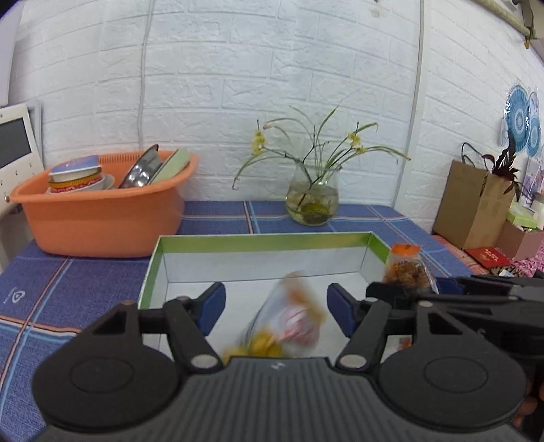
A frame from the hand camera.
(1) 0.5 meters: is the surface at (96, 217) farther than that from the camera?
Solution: Nope
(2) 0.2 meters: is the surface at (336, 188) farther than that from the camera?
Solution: Yep
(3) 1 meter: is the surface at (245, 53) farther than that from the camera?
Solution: Nope
